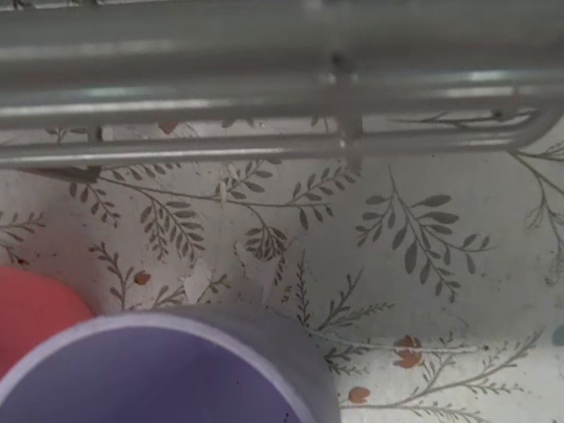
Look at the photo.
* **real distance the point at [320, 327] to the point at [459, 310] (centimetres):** 5.4
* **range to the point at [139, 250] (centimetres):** 21.5
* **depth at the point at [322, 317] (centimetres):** 20.0
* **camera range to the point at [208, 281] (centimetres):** 20.9
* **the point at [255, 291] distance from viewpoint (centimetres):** 20.5
